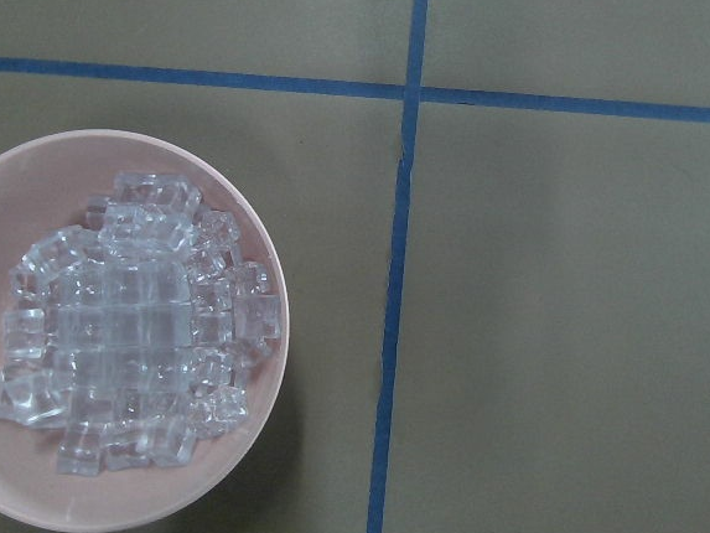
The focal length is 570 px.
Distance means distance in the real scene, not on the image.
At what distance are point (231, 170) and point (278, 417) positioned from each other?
169 millimetres

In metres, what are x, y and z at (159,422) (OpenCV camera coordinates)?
(-0.111, 0.089, 0.330)

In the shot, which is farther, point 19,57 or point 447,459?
point 19,57

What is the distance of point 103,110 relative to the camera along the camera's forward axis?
398mm

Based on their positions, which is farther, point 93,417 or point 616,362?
point 616,362

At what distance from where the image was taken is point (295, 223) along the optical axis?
0.387 metres

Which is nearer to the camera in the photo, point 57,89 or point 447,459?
point 447,459

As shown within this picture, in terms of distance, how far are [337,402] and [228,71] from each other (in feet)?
0.778

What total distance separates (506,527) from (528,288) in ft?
0.510

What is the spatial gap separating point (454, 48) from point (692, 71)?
0.526ft

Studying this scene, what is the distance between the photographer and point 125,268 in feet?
1.077

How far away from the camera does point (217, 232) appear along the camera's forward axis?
330 mm

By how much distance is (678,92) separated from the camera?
1.241 ft

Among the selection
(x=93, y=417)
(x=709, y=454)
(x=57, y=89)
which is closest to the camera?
(x=93, y=417)

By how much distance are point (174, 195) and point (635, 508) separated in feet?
1.135

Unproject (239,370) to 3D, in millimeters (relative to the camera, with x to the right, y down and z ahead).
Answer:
(-66, 59, 330)

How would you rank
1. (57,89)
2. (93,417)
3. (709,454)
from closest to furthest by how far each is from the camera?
(93,417) → (709,454) → (57,89)

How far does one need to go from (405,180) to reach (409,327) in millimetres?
99

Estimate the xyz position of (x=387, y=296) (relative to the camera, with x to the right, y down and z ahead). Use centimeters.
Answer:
(2.1, 2.0, 38.1)

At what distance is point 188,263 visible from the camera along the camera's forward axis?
0.328 metres

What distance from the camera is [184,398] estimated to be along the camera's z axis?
33.0 centimetres

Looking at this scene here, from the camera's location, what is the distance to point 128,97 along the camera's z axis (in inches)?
15.67

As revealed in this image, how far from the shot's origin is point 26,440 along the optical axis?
1.089 ft
